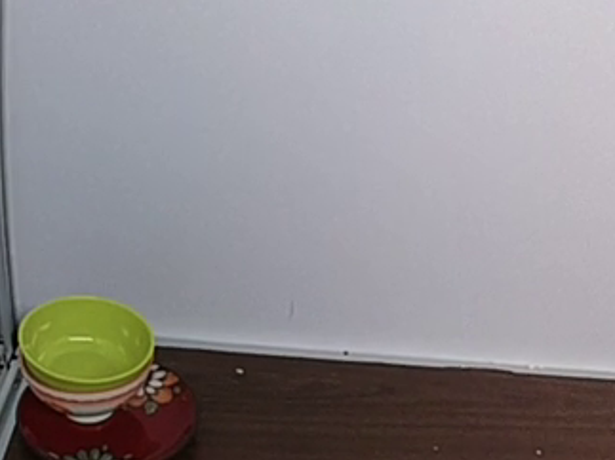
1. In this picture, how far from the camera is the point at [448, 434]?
Looks like 22.8 inches.
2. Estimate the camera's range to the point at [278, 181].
Depth: 23.9 inches.
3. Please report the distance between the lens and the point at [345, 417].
Close to 22.8 inches.
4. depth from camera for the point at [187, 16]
It's about 21.3 inches away.
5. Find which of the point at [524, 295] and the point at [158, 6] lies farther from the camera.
It's the point at [524, 295].
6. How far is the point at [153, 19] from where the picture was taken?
The depth is 21.2 inches.
